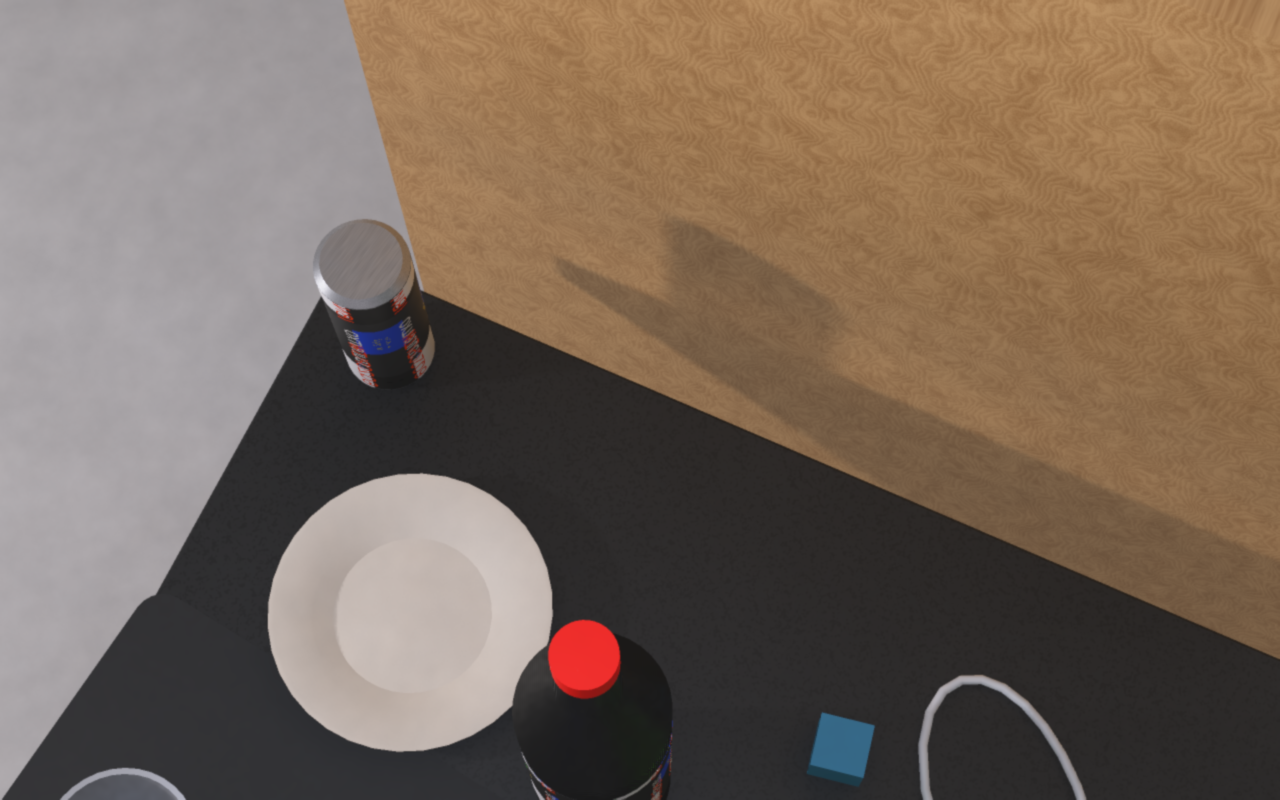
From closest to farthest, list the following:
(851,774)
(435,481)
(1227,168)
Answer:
(1227,168)
(851,774)
(435,481)

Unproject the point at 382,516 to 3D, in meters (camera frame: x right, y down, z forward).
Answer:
(-0.148, 0.067, 1.196)

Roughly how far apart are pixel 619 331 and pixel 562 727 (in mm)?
503

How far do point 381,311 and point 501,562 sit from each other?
0.167 metres

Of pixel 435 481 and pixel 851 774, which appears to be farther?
pixel 435 481

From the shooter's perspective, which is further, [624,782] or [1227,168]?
[624,782]

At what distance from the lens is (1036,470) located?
1.295 metres

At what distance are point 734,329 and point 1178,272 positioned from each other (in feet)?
1.226

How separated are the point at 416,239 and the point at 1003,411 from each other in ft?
1.398

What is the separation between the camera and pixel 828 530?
1203mm

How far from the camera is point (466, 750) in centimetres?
116.1

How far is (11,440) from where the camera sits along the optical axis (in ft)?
6.455

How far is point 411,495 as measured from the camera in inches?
47.15

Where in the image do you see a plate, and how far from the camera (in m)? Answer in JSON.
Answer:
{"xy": [409, 612], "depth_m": 1.184}

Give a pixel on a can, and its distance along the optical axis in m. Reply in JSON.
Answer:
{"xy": [375, 303], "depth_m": 1.111}

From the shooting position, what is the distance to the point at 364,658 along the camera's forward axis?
1.175 metres

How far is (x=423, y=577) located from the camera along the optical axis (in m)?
1.191

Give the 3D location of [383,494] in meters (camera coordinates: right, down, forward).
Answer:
(-0.148, 0.054, 1.197)

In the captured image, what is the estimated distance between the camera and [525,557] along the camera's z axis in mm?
1183
